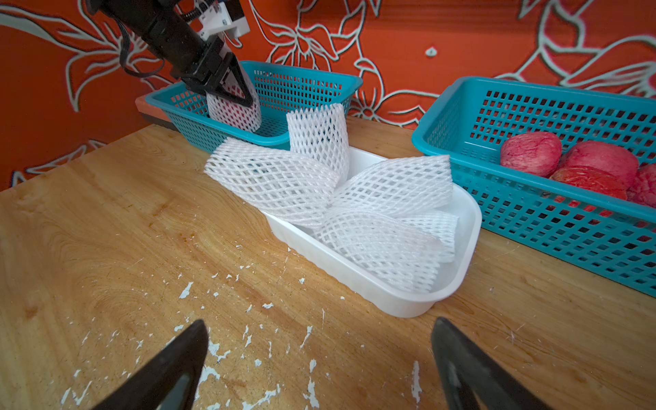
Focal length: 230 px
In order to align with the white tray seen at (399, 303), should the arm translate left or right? Right
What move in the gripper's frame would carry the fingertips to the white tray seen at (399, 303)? Right by 2.7 inches; down by 3.0 inches; forward by 3.1 inches
